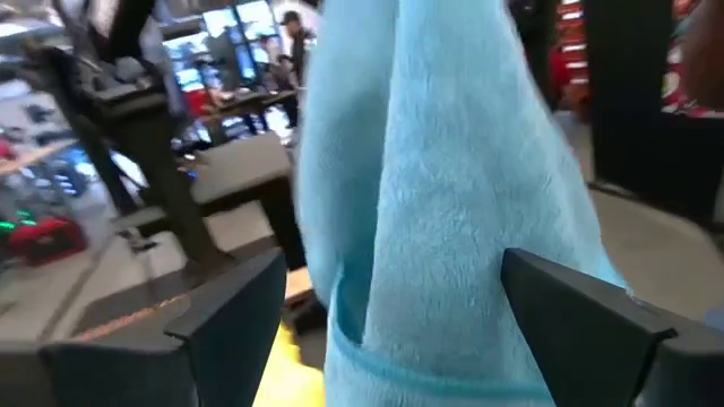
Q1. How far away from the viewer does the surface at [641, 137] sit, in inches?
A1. It's about 74.9 in away.

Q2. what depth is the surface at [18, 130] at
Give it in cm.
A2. Its depth is about 387.5 cm.

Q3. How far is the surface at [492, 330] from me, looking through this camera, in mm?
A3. Maybe 105 mm.

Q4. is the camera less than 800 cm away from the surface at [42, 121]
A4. yes

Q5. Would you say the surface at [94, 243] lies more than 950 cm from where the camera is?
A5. no

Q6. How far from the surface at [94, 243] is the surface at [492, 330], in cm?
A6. About 471.7 cm, straight-line.

